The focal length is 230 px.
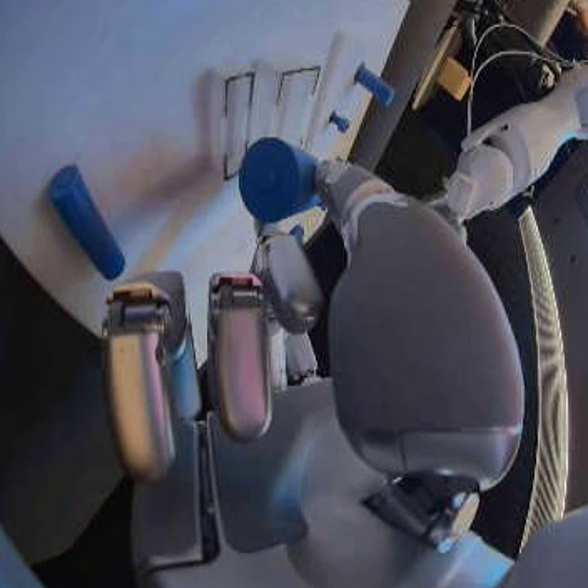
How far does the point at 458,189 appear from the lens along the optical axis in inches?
10.12

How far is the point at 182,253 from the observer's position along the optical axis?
0.156 metres

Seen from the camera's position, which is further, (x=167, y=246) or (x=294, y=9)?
(x=167, y=246)

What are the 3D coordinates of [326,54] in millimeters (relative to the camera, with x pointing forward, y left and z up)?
(130, -21, 147)

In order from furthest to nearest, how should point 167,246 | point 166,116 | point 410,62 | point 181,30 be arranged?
1. point 410,62
2. point 167,246
3. point 166,116
4. point 181,30

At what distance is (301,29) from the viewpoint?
9.9 centimetres

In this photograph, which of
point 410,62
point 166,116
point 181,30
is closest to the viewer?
point 181,30

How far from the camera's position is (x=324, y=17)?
0.103 meters

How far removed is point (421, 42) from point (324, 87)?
0.335 metres

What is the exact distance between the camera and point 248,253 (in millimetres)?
249

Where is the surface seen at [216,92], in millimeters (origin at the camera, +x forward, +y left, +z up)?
(94, 43, 81)

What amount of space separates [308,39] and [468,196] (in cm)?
28.5

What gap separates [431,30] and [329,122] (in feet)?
1.234

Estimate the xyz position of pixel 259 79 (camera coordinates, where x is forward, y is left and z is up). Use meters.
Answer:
(0.096, 0.021, 0.089)

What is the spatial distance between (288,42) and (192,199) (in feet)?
0.330

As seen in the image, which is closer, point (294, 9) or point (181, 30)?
point (181, 30)

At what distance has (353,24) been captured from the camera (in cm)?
12.4

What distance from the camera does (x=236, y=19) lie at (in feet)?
0.234

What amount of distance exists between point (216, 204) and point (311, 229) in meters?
0.314

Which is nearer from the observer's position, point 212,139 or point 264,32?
point 264,32

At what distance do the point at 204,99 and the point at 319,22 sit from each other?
9.2cm

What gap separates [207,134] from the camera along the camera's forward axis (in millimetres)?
109

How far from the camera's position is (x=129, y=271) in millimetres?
120
